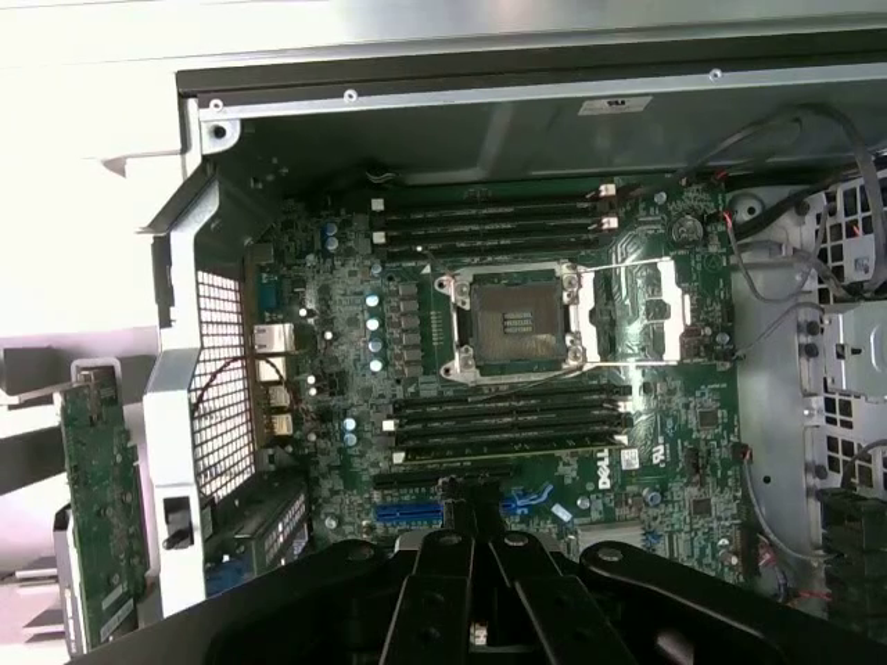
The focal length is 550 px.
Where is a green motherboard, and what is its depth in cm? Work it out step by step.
Position in the image: (555, 403)
Edges: (265, 399), (734, 376)
Size in pixels = √((734 - 265)² + (399 - 376)²) = 470 px
True size ≈ 30.1 cm
Depth = focal length · true size / size in pixels = 550 · 30.1 / 470 = 35.2 cm
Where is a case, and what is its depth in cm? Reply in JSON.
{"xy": [175, 402], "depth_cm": 20.1}
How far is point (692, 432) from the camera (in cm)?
35.5
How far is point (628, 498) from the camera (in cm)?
35.5
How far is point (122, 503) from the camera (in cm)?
32.8
